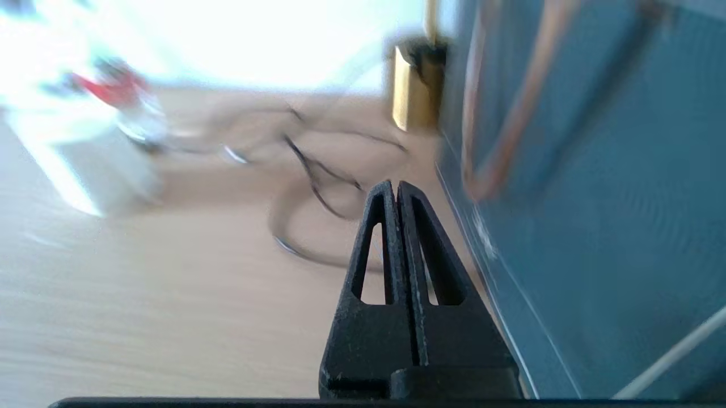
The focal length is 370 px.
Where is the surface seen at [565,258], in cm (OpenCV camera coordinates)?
(11.1, 3.0, 20.1)

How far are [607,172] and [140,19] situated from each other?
732 millimetres

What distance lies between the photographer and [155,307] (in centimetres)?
31.0

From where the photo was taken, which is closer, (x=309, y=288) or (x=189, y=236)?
(x=309, y=288)

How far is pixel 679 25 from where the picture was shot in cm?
12.1

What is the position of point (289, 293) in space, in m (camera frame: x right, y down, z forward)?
(-0.069, 0.079, 0.320)

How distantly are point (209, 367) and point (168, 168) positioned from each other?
0.957ft

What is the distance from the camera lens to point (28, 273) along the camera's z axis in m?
0.339

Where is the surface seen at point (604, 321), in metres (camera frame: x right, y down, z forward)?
(0.115, 0.056, 0.172)

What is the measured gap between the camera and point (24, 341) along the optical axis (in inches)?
11.31

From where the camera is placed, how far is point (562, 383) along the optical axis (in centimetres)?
21.2

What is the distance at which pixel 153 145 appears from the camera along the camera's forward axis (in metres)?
0.503

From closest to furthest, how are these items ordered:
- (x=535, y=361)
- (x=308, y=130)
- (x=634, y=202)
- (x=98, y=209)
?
(x=634, y=202) → (x=535, y=361) → (x=98, y=209) → (x=308, y=130)

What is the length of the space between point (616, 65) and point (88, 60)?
1.813 ft

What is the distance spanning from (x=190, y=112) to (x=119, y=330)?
1.267 ft

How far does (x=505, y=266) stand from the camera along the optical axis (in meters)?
0.280

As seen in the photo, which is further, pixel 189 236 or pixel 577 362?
pixel 189 236

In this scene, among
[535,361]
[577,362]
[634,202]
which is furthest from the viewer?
[535,361]

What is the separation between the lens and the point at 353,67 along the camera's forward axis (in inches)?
24.29

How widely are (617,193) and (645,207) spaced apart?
0.015m

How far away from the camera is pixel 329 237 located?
0.371m

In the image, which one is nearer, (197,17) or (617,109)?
(617,109)

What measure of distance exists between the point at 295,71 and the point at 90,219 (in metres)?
0.392
